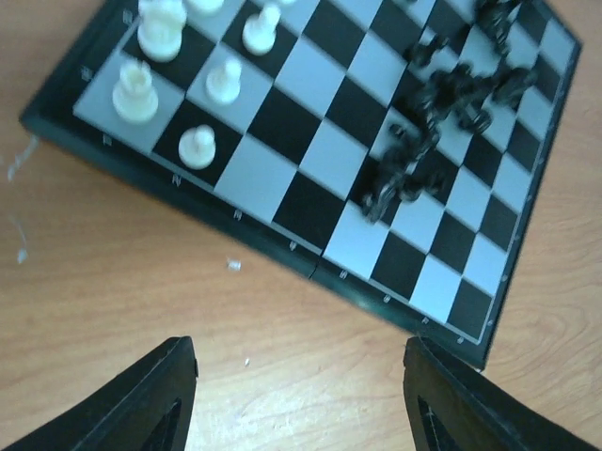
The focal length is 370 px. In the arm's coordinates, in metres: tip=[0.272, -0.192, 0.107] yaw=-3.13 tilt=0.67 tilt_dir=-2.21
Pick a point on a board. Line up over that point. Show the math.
Board: at (304, 138)
Where the gripper would land: (215, 310)
Offset right in the image ≈ 0.039 m
Offset up in the image ≈ 0.088 m
Image right, in the arm's axes = (cos(yaw), sin(yaw)) = (cos(-3.13), sin(-3.13)) = (-1.000, -0.012)
Image up, in the arm's axes = (-sin(yaw), cos(yaw)) = (0.012, -1.000)
Move = offset right * image right + offset up * image up = 0.039 * (-1.000, -0.012) + 0.088 * (0.012, -1.000) = (-0.038, -0.088) m
New position = tip + move = (0.272, -0.192) + (-0.038, -0.088) = (0.234, -0.280) m
Distance to move = sqrt((-0.038)^2 + (-0.088)^2) = 0.096 m
Already lined up (within 0.02 m)? 0.096 >= 0.02, so no
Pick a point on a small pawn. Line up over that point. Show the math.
Small pawn: at (260, 27)
Where the gripper would land: (215, 310)
Offset right in the image ≈ 0.012 m
Offset up in the image ≈ 0.136 m
Image right, in the arm's axes = (cos(yaw), sin(yaw)) = (cos(-3.13), sin(-3.13)) = (-1.000, -0.012)
Image up, in the arm's axes = (-sin(yaw), cos(yaw)) = (0.012, -1.000)
Move = offset right * image right + offset up * image up = 0.012 * (-1.000, -0.012) + 0.136 * (0.012, -1.000) = (-0.010, -0.136) m
New position = tip + move = (0.272, -0.192) + (-0.010, -0.136) = (0.262, -0.328) m
Distance to move = sqrt((-0.010)^2 + (-0.136)^2) = 0.136 m
Already lined up (within 0.02 m)? 0.136 >= 0.02, so no
